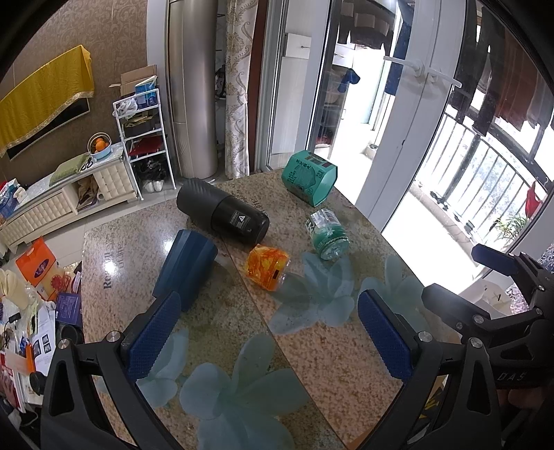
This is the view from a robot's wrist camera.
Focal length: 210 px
[request] Which is nearer to us in this shot, the point at x=394, y=141 or the point at x=371, y=218?
[a] the point at x=394, y=141 [b] the point at x=371, y=218
[reply] a
[request] Which is nearer to us in this shot, the point at x=211, y=83 or the point at x=314, y=71?
[a] the point at x=314, y=71 [b] the point at x=211, y=83
[reply] a
[request] Which is nearer to us in this shot, the point at x=396, y=198 or the point at x=417, y=249?
[a] the point at x=396, y=198 [b] the point at x=417, y=249
[reply] a
[request] Estimate the real-world distance between the point at x=378, y=394 and the point at x=371, y=218.
[a] 41.1 cm [b] 72.5 cm
[reply] b
[request] I want to know how far the point at x=378, y=394 is from the camera.
[a] 33.2 cm [b] 49.2 cm [c] 22.4 cm [d] 15.2 cm
[reply] c
